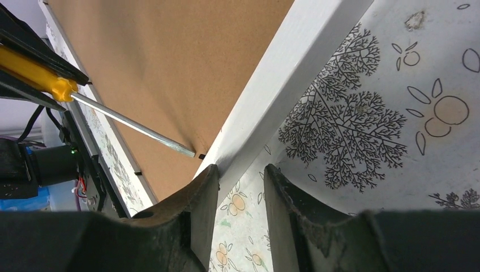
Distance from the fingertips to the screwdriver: 145mm.
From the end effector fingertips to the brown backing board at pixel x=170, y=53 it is 96mm.
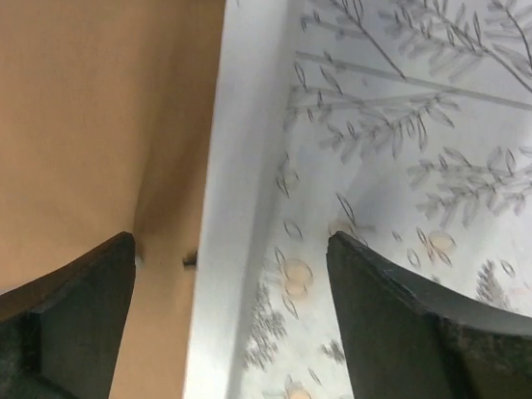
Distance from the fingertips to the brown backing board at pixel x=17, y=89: 100mm.
